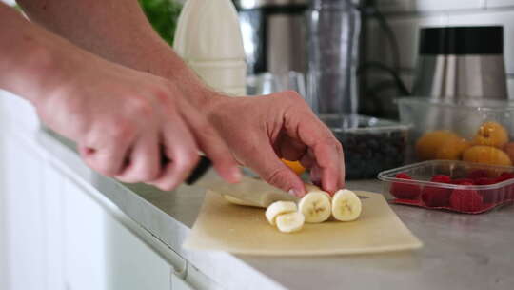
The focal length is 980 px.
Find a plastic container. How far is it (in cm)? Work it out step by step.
Pixel: (368, 143)
Endpoints: (320, 117), (405, 158)
Apparent size = sqrt((405 - 320)^2 + (158 - 117)^2) = 94 px
True size: about 10.9 cm
Distance from the camera = focal length * true size / apparent size = 980 * 10.9 / 94 = 113.6 cm
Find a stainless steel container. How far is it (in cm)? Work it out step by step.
Pixel: (461, 63)
Endpoints: (417, 65), (504, 61)
Apparent size = sqrt((504 - 417)^2 + (65 - 61)^2) = 87 px
True size: about 11.4 cm
Distance from the camera = focal length * true size / apparent size = 980 * 11.4 / 87 = 128.4 cm
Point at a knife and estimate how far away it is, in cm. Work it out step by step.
Pixel: (239, 189)
Endpoints: (190, 174), (297, 200)
Apparent size = sqrt((297 - 190)^2 + (200 - 174)^2) = 110 px
True size: about 10.8 cm
Distance from the camera = focal length * true size / apparent size = 980 * 10.8 / 110 = 96.2 cm
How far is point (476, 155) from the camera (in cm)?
110.2
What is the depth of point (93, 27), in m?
1.104
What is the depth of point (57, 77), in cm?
77.9
